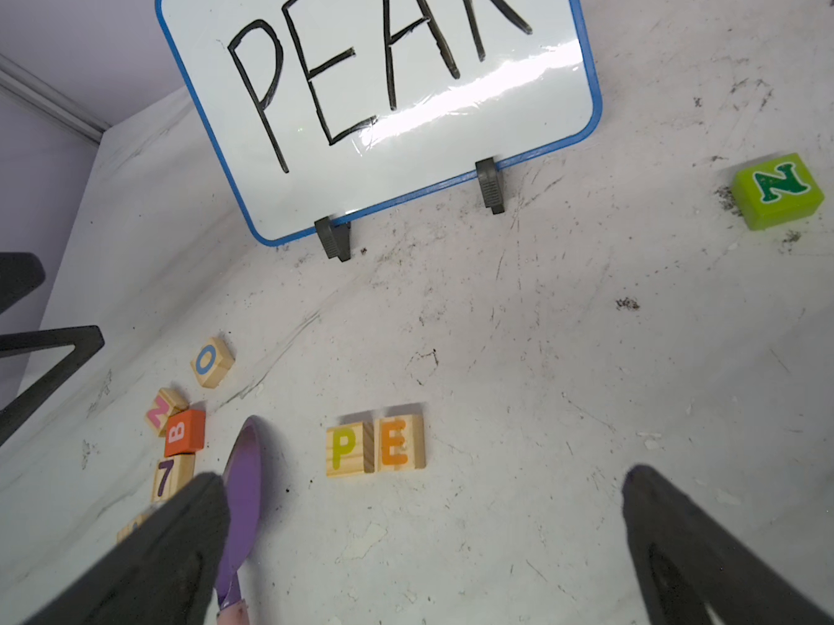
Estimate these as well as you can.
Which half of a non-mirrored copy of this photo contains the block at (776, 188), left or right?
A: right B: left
A

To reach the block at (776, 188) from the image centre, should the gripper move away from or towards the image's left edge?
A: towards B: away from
B

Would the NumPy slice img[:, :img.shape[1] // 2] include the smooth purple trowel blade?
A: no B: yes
B

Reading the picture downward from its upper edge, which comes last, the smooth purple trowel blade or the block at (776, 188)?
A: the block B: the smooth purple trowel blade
B

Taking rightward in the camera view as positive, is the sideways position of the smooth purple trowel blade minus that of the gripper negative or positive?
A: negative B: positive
A

